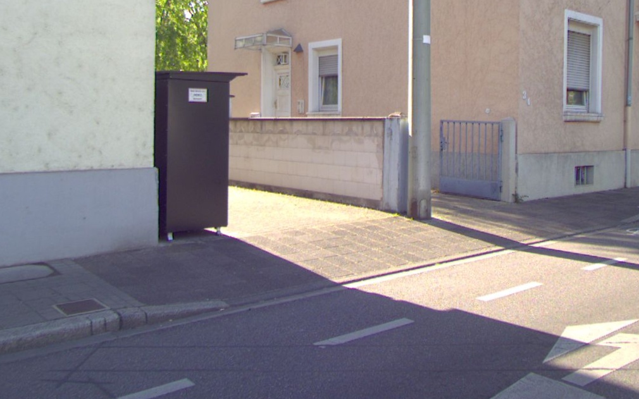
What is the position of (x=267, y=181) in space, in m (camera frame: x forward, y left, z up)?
(12.65, 1.05, 0.35)

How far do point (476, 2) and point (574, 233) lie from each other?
5436mm

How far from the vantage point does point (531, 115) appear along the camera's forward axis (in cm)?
1229

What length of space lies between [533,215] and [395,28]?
5.83 meters

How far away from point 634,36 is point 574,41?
227 centimetres

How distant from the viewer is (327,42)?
632 inches

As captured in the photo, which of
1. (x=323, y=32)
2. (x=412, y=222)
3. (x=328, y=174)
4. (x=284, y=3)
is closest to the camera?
(x=412, y=222)

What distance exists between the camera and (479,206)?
1106 centimetres

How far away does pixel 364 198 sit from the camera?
10527mm

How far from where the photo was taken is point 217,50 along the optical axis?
20107mm

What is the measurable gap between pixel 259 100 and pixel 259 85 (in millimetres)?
450

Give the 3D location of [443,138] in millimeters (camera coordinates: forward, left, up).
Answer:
(13017, -2567, 1228)

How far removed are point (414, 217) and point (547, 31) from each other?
564 cm

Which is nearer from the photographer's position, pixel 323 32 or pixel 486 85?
pixel 486 85

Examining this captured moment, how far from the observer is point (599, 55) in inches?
555

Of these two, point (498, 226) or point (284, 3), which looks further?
point (284, 3)

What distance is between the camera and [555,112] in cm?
1287

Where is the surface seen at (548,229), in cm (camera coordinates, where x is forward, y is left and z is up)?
(959, -344, -41)

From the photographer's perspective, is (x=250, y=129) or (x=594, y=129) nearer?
(x=250, y=129)

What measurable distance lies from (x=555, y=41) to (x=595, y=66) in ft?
6.79

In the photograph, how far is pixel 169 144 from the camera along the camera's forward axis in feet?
23.9

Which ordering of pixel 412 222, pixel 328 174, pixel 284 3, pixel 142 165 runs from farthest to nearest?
1. pixel 284 3
2. pixel 328 174
3. pixel 412 222
4. pixel 142 165

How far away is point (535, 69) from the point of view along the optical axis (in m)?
12.3
